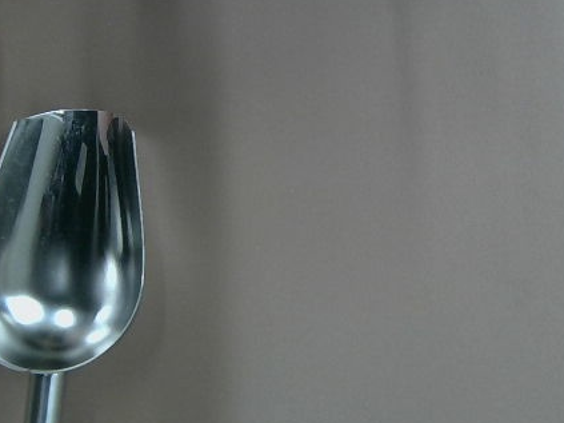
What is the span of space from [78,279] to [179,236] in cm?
6.1

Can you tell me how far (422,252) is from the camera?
0.363 m

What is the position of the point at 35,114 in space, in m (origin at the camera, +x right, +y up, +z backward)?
(-0.146, 0.058, -0.376)

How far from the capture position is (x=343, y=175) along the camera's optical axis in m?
0.364

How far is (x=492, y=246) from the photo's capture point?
1.181 feet

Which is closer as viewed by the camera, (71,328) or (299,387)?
(71,328)

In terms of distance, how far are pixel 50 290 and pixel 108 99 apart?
11.4 cm

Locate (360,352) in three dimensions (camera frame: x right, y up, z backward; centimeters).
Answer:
(4.7, -8.4, -36.9)

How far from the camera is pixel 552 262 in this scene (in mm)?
358

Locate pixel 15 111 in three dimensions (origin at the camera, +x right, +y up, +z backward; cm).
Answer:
(-15.8, 6.0, -37.7)

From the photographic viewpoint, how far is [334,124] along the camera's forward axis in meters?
0.363

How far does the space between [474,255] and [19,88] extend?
0.288 metres

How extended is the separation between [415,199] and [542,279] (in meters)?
0.089

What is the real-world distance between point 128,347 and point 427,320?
0.179 metres

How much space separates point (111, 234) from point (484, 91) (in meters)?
0.230

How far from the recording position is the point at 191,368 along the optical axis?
0.378 meters

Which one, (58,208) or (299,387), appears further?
(299,387)

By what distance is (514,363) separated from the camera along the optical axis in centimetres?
36.3

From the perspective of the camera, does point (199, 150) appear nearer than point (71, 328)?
No

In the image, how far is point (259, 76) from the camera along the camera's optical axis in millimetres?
365

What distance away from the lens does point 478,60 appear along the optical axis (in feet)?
1.162
